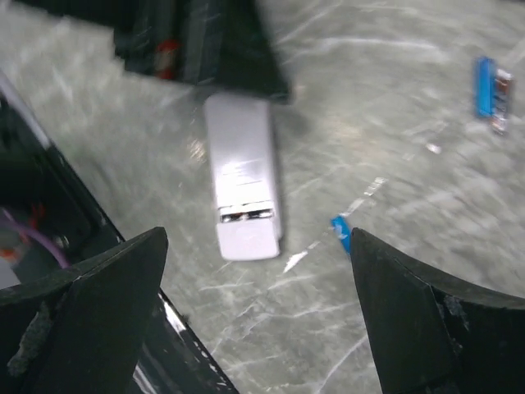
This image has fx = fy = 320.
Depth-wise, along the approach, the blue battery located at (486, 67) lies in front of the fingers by 13.8 cm.
